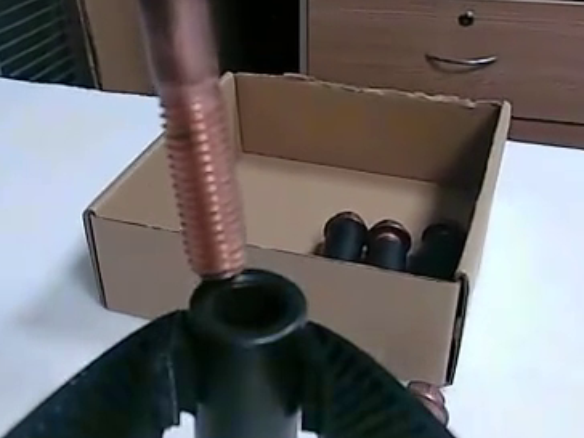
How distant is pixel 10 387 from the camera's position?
10.87 inches

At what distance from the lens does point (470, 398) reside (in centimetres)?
27.2

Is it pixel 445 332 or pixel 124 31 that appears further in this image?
pixel 124 31

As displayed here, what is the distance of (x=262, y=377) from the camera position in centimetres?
12.2

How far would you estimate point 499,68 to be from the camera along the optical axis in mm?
1147

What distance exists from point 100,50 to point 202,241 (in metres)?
1.20

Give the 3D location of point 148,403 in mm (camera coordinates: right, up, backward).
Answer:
(-22, -28, -108)

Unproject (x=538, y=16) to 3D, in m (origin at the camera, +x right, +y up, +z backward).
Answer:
(0.363, 0.298, -1.087)

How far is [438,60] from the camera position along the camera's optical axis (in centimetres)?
116.7

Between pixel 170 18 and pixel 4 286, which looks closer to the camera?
pixel 170 18

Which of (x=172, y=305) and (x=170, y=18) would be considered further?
(x=172, y=305)

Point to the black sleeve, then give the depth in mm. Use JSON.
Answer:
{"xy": [246, 416], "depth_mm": 127}

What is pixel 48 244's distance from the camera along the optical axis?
0.36 metres

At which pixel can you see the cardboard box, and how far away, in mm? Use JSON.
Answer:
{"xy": [377, 312], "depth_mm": 264}

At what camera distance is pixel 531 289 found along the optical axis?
32.7 cm

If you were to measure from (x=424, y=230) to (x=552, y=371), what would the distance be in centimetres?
10.1

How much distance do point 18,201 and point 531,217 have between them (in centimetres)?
27.4

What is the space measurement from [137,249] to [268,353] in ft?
0.59

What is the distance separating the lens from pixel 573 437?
0.26m
